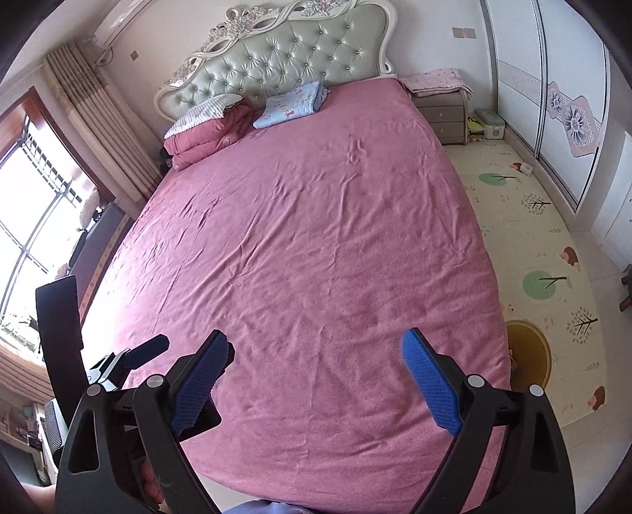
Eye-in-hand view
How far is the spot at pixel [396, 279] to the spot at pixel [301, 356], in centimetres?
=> roughly 26.1 centimetres
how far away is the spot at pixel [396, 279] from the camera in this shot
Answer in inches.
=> roughly 20.0 inches
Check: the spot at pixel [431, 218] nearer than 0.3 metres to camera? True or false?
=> false
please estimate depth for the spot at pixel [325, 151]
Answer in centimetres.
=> roughly 91.9 centimetres
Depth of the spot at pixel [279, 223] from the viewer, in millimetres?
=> roughly 750 millimetres
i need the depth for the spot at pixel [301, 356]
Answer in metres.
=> roughly 0.481 metres
